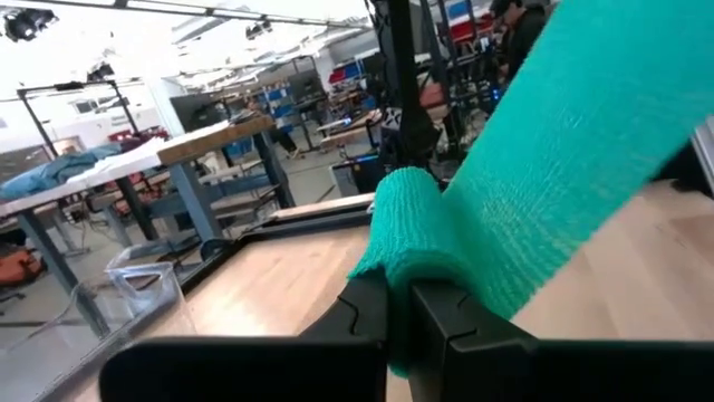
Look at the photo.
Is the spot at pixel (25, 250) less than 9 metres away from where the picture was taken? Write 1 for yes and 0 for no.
1
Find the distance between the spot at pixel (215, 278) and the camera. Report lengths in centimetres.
around 63.8 centimetres
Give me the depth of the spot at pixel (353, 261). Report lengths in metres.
around 0.535 metres
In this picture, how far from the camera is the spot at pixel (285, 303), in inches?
around 19.0 inches
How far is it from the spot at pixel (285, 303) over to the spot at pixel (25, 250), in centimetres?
around 536.2 centimetres
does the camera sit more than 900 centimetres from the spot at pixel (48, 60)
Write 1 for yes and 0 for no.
0
